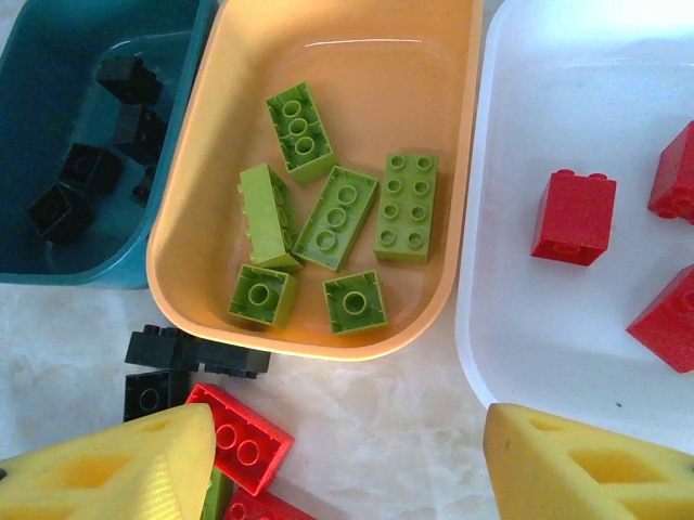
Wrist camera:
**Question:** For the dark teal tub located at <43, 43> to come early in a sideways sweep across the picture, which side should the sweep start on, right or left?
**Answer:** left

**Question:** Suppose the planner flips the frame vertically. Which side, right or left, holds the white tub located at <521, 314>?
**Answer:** right

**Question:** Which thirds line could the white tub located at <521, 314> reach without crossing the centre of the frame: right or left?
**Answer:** right

